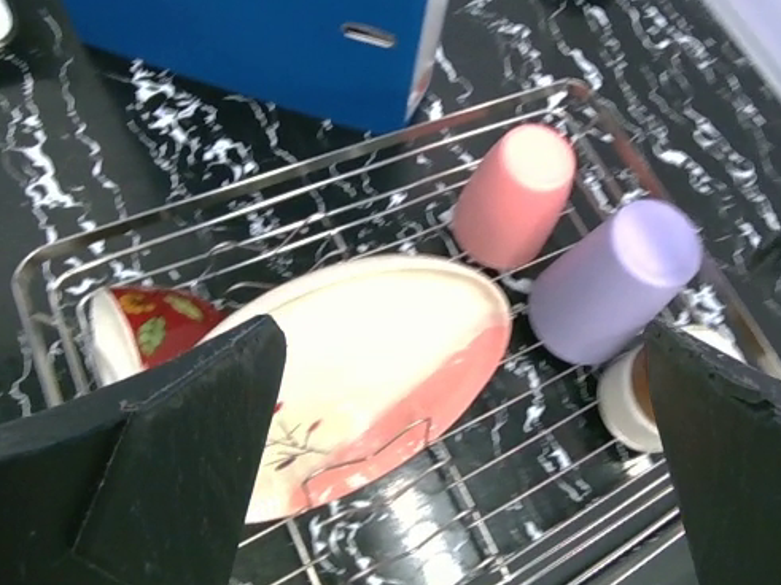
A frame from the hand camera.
**For moving the dish rack @ (x=476, y=538) to the cup @ (x=511, y=202), state the direction in the image: up or down.**
Up.

**Gripper needs clearance from the cup @ (x=511, y=202). Right or left?**
Left.

**The cup @ (x=511, y=202) remains still. In the picture, must the plate @ (x=398, y=337) travel down or up to get to it?**
Up.

**Left or right: which lateral move takes the gripper toward the plate @ (x=398, y=337)?**
Left.

